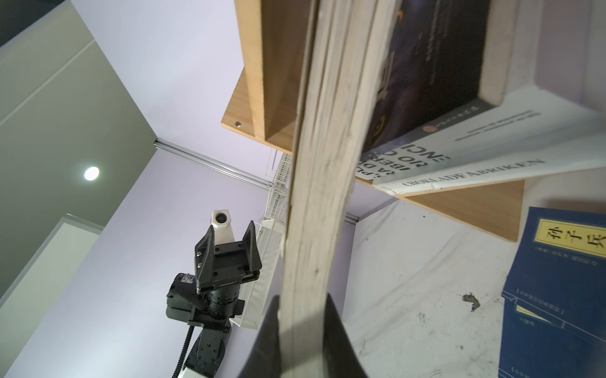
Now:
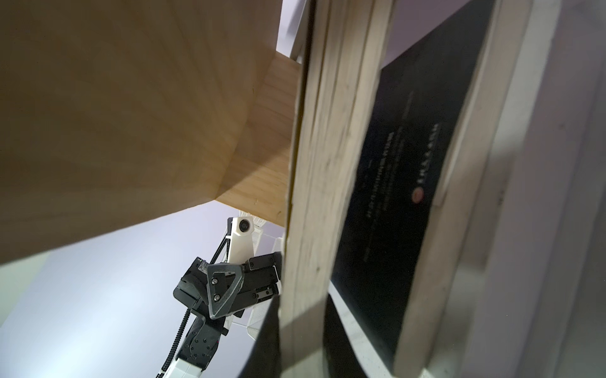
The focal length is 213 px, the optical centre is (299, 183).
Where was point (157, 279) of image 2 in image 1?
hidden
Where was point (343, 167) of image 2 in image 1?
moved
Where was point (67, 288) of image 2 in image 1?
[100, 289]
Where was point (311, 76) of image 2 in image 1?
moved
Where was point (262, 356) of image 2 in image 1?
on the gripper
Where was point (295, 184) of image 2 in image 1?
moved
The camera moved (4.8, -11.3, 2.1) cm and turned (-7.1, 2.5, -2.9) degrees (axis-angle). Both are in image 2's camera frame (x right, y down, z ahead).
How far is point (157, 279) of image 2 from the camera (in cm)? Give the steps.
Match in image 1: hidden, so can't triangulate
Depth by eye ~ 76.1 cm
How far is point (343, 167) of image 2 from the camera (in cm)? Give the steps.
Match in image 1: it moved, so can't triangulate
Depth by eye ~ 5.6 cm
